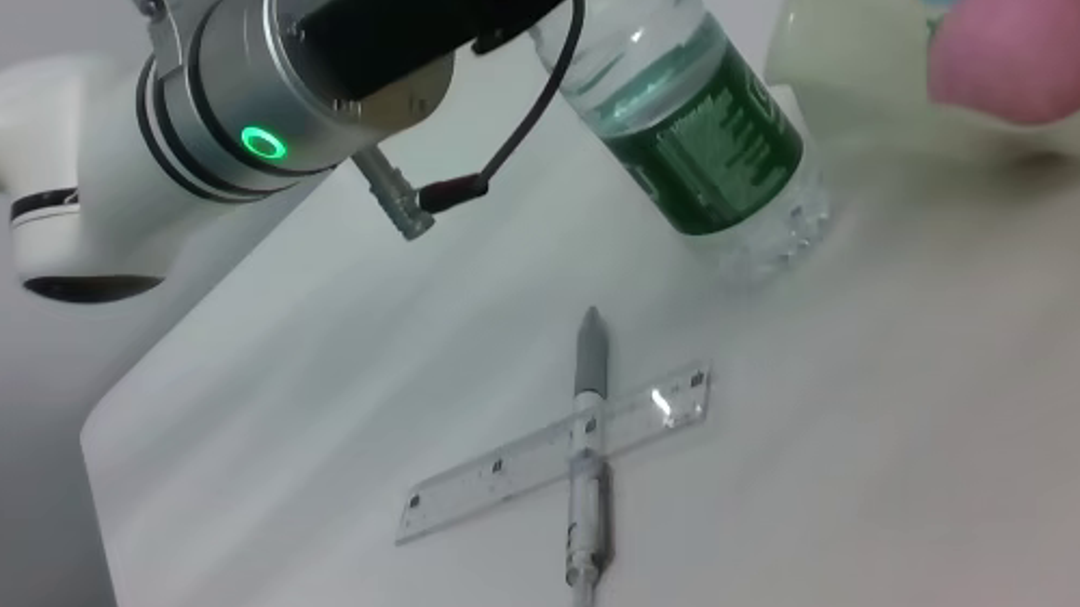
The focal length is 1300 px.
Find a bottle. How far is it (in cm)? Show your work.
Pixel: (655, 78)
Edge pixels: (631, 173), (752, 73)
Apparent size = sqrt((752 - 631)^2 + (173 - 73)^2) = 157 px
Physical size ≈ 5.6 cm
Depth = focal length * physical size / apparent size = 1300 * 5.6 / 157 = 46.4 cm
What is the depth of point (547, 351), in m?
0.555
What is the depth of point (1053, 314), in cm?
39.2
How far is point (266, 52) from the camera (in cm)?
33.9
